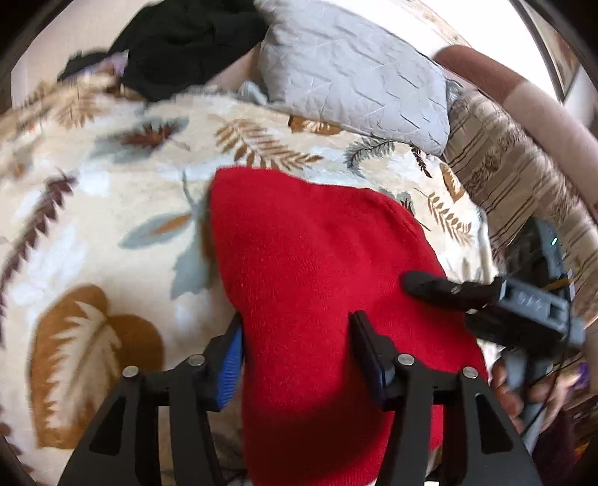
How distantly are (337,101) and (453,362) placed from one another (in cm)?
43.7

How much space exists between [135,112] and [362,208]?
1.328 feet

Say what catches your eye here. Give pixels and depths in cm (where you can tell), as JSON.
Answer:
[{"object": "grey quilted pillow", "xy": [355, 67], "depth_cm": 34.7}, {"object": "red knit garment", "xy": [314, 262], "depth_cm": 12.6}, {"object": "leaf-print blanket", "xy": [111, 232], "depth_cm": 15.3}, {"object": "striped cushion", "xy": [523, 157]}]

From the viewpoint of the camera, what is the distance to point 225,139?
11.21 inches

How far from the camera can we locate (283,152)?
0.311 m

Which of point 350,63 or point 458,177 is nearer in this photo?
point 350,63

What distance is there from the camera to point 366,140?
434mm

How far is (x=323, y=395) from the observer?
0.085 meters

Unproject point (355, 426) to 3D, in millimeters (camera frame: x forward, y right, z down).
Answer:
(77, 25, 73)

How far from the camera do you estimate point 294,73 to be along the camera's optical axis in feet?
1.017

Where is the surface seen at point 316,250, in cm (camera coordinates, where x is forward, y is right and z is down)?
(13.5, 1.1, -0.4)

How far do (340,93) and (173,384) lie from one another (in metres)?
0.473

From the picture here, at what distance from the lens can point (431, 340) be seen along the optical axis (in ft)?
0.424

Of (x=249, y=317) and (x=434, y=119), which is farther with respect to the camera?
(x=434, y=119)

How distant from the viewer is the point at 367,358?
8.4 centimetres

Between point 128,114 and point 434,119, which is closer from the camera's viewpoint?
point 128,114

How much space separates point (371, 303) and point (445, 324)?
64 millimetres

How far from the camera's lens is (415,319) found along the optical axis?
5.44 inches
